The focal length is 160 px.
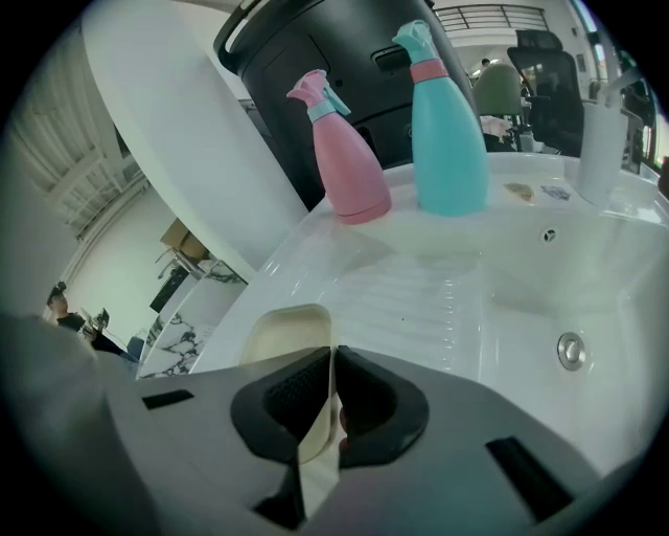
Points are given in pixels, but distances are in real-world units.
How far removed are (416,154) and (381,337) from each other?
17.2 cm

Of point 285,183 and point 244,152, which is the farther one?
point 285,183

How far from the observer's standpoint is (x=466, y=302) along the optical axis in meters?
0.091

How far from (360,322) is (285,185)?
1.348 feet

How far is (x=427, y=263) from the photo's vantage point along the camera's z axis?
0.128 m

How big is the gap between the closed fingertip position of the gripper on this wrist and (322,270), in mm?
87

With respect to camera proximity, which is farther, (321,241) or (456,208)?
(321,241)

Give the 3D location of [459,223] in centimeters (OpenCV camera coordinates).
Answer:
(12.7, -4.8, 13.6)

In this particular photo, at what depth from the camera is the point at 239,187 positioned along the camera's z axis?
29.8 cm

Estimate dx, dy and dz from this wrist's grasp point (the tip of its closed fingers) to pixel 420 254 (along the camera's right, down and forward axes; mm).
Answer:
(86, -67, 31)

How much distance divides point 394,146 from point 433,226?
0.873 feet

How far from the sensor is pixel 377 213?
0.637 ft

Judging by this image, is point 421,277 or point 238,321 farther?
point 238,321

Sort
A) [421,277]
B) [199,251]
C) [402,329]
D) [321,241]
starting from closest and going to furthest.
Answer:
[402,329], [421,277], [321,241], [199,251]

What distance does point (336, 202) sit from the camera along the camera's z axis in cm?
19.9

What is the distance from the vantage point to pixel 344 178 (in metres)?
0.173

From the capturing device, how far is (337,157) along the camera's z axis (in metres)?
0.160

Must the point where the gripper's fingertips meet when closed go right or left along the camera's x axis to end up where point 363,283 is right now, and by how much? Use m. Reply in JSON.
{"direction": "right", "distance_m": 0.032}

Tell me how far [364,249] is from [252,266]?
0.918 ft

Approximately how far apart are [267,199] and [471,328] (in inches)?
16.90

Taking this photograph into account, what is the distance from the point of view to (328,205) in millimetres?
274

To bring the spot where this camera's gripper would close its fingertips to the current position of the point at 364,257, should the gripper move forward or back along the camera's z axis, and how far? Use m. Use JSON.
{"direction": "forward", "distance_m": 0.058}

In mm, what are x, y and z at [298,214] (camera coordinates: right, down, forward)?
(-108, -158, 430)

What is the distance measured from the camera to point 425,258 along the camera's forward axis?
0.434ft

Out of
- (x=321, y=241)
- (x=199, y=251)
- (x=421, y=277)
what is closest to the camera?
(x=421, y=277)

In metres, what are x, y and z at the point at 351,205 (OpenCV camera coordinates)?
(0.020, -0.081, 0.192)

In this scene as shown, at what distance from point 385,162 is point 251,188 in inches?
12.51
